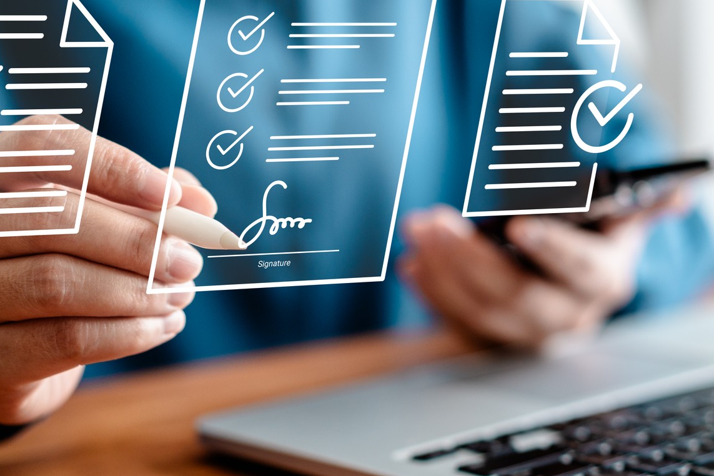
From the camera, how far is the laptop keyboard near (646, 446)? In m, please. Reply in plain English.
Relative to the camera, the laptop keyboard near (646, 446) sits at a depth of 0.724 m.
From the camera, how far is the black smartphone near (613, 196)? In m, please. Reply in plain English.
Relative to the camera, the black smartphone near (613, 196) sits at a depth of 0.844 m.
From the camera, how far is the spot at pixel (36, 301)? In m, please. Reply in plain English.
Relative to the camera, the spot at pixel (36, 301) sits at a depth of 0.644 m.
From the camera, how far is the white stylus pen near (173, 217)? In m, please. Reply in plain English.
Relative to the camera, the white stylus pen near (173, 217) sits at a depth of 0.643 m.
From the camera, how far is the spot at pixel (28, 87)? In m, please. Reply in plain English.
Relative to the camera, the spot at pixel (28, 87) sits at a depth of 0.633 m.
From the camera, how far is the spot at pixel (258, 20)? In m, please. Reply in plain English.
Relative to the camera, the spot at pixel (258, 20) sits at a depth of 0.665 m.
